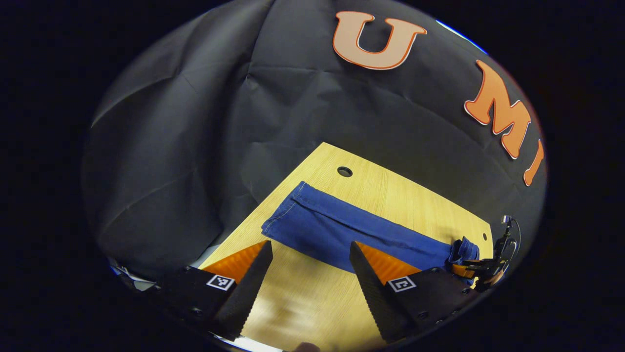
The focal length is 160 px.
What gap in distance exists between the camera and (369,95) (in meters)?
0.389

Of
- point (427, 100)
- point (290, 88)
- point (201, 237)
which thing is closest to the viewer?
point (427, 100)

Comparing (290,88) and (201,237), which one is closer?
(290,88)

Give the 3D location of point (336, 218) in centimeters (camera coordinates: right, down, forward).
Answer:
(5.8, 10.8, 37.6)

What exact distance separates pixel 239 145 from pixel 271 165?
18.3cm

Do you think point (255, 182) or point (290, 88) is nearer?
point (290, 88)

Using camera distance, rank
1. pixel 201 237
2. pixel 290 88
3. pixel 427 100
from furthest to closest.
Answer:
pixel 201 237 > pixel 290 88 > pixel 427 100

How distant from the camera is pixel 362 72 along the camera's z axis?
1.097 feet

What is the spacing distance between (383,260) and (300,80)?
1.779 ft

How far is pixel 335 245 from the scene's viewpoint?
32.7 cm

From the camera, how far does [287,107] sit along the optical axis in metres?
0.498

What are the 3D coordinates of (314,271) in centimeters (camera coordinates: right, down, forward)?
(0.3, 21.5, 27.4)

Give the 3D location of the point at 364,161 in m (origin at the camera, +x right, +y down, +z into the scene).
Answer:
(0.207, -0.085, 0.601)

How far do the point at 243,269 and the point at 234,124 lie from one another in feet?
1.866

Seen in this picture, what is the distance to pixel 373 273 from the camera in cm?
8.8

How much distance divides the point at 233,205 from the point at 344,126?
27.68 inches

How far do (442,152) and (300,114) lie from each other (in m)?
0.533

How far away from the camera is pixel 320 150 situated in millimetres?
594

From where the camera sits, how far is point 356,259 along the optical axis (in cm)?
13.0

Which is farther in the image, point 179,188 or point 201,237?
point 201,237

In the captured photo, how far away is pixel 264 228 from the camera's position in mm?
323

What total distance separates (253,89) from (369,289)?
63.3 cm

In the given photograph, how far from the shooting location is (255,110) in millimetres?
505
